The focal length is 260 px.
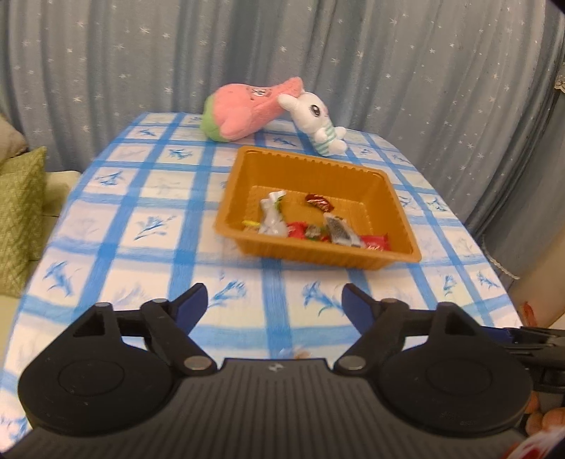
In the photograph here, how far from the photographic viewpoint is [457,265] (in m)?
0.405

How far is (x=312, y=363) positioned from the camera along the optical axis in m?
0.060

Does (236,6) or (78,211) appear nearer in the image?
(78,211)

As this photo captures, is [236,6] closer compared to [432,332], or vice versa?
[432,332]

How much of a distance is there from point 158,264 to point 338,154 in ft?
1.655

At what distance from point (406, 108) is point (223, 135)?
715 millimetres

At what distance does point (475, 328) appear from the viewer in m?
0.065

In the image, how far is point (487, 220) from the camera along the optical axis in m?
1.188

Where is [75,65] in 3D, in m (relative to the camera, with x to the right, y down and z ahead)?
(-0.636, -0.502, 0.540)

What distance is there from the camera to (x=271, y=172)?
18.05 inches

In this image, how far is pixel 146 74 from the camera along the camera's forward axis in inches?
25.53

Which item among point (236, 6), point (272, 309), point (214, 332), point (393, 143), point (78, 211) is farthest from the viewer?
point (393, 143)

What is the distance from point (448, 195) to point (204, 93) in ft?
3.891

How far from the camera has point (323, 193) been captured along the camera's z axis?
1.570 feet

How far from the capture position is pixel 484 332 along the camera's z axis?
61 mm

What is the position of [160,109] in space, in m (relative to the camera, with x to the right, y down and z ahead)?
(-0.366, -0.361, 0.729)

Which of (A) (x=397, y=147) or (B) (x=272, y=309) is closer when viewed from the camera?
(B) (x=272, y=309)

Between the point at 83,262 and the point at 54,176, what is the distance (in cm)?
68.6

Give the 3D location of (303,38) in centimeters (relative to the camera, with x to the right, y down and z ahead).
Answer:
(7.8, -51.5, 60.1)

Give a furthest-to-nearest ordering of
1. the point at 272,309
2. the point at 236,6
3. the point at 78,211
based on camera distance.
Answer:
the point at 236,6
the point at 78,211
the point at 272,309

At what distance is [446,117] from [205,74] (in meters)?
0.971

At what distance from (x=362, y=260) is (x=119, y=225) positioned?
14.13 inches

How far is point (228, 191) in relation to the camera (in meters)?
0.349
